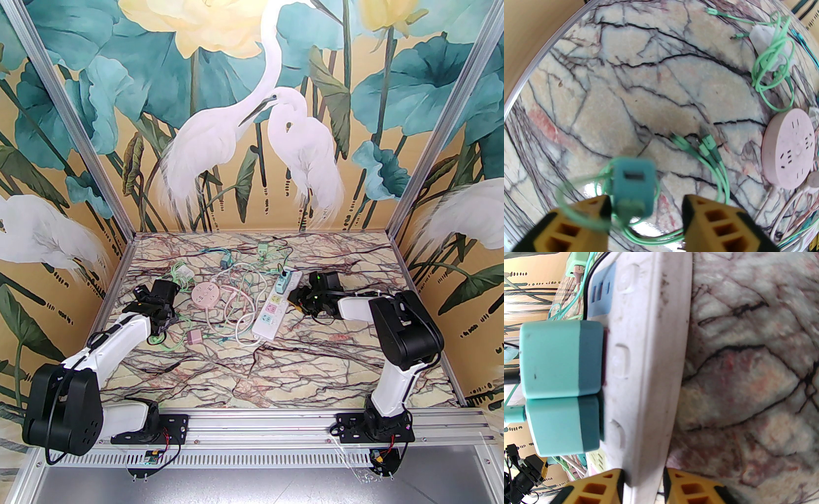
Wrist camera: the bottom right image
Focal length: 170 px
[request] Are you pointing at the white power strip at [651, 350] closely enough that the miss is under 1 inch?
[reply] nope
